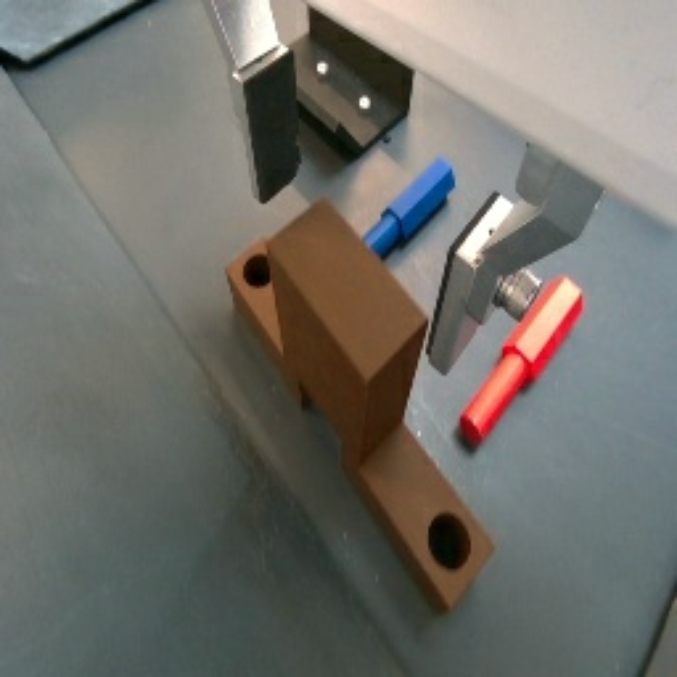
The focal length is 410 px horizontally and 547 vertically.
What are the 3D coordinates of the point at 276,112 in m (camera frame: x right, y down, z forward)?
(-0.020, -0.063, 0.154)

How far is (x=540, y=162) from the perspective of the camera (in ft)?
0.284

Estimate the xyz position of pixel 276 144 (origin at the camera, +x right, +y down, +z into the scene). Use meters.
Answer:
(-0.021, -0.056, 0.159)

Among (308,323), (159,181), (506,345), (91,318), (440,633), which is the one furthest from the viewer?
(159,181)

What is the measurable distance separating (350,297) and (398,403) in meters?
0.049

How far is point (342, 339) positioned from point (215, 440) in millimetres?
100

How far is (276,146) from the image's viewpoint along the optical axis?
0.525 feet

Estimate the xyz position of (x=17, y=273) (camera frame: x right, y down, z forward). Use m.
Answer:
(-0.160, -0.025, 0.209)

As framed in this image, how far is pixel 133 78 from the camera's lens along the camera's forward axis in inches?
14.57

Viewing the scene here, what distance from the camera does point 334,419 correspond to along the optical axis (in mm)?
196

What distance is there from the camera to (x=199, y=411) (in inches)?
8.58

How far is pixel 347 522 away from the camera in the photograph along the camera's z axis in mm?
218

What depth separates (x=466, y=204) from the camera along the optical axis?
30.5 cm

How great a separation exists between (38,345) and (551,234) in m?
0.207

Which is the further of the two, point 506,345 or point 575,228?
point 506,345

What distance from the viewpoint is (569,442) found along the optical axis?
234mm

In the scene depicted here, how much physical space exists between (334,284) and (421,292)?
136 mm

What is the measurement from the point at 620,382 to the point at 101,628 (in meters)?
0.280

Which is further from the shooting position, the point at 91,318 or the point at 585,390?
the point at 585,390

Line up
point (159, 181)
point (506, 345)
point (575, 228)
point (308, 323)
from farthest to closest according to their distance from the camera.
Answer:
1. point (159, 181)
2. point (506, 345)
3. point (308, 323)
4. point (575, 228)

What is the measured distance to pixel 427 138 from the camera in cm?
33.4

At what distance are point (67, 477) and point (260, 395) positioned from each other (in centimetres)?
11.0

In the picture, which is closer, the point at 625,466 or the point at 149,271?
the point at 625,466
